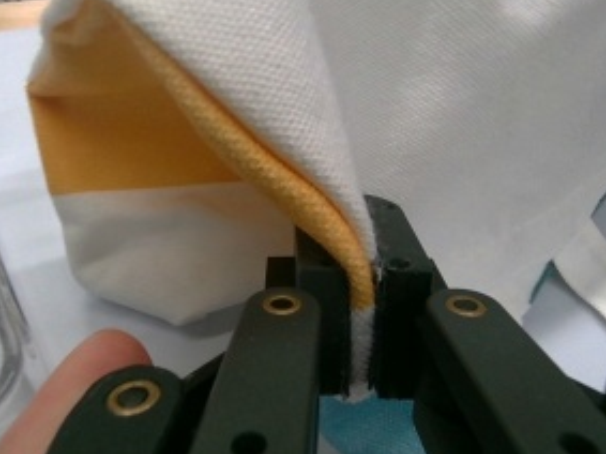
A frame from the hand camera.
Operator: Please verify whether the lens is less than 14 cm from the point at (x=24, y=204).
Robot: nope
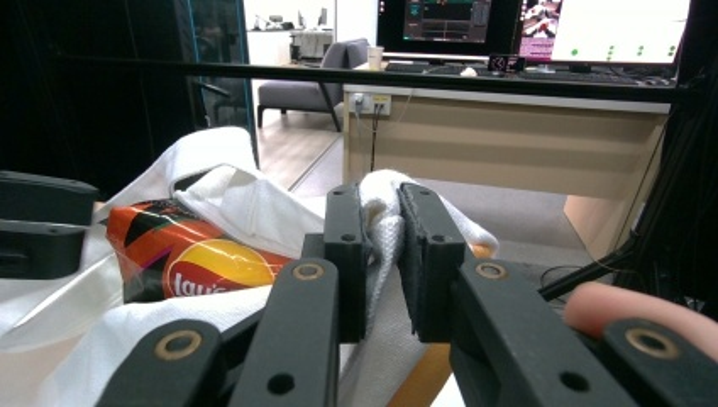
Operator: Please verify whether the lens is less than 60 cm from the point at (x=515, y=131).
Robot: nope
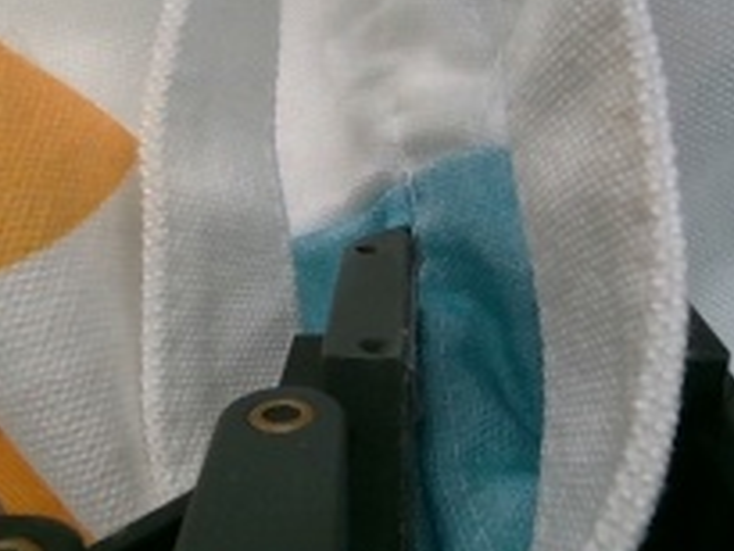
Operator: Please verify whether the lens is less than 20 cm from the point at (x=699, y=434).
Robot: yep
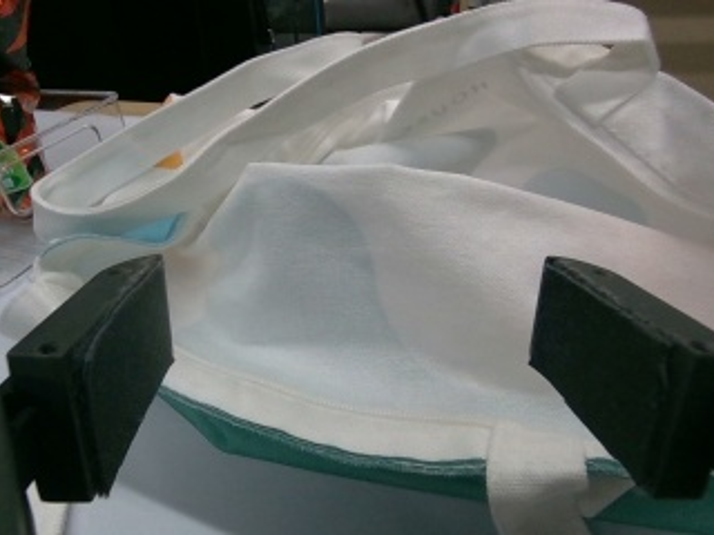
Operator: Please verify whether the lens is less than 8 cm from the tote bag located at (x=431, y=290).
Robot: nope
